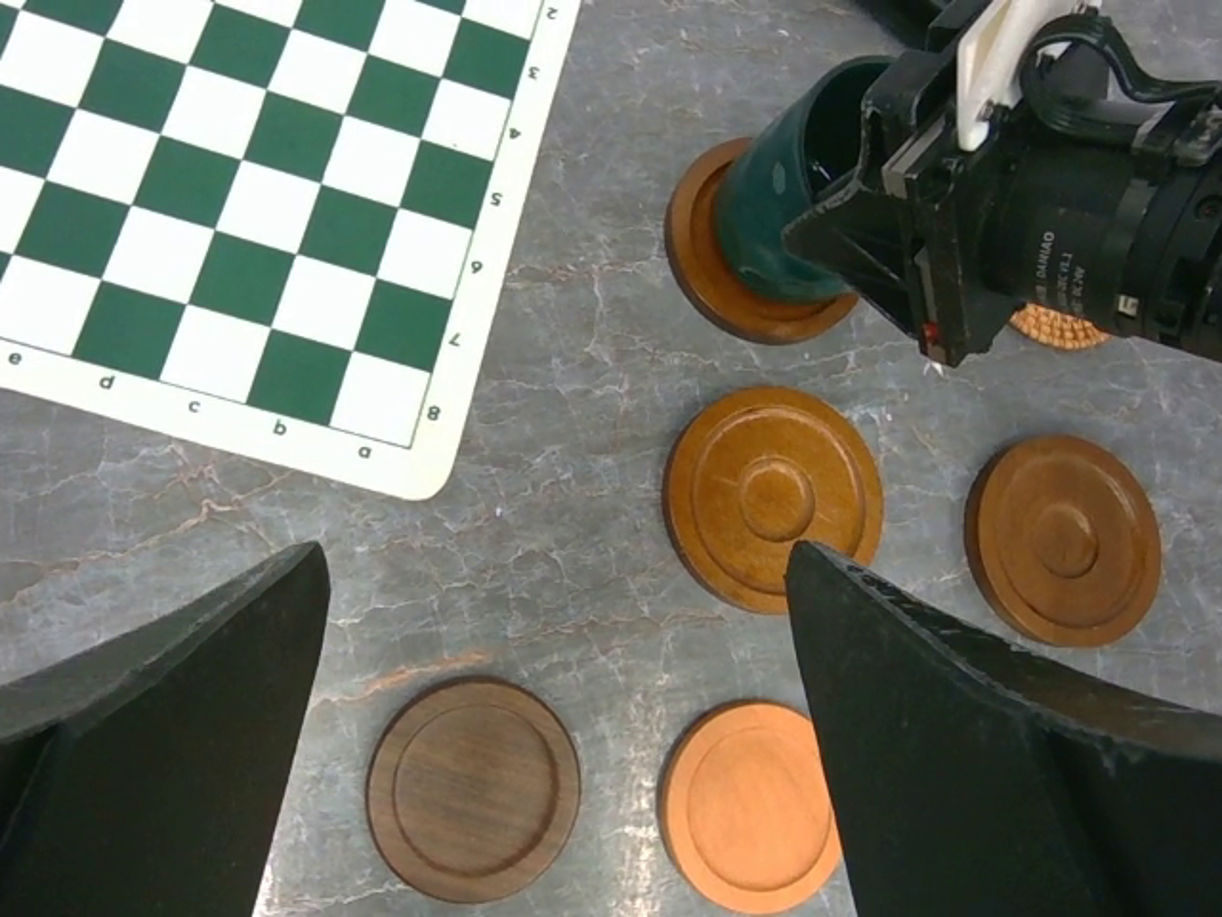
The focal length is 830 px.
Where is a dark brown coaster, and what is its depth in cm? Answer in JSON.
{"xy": [472, 772], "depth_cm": 34.5}
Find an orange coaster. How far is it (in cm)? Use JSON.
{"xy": [753, 841], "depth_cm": 36.4}
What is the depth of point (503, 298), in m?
0.393
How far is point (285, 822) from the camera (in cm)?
33.3
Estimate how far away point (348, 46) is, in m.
0.399
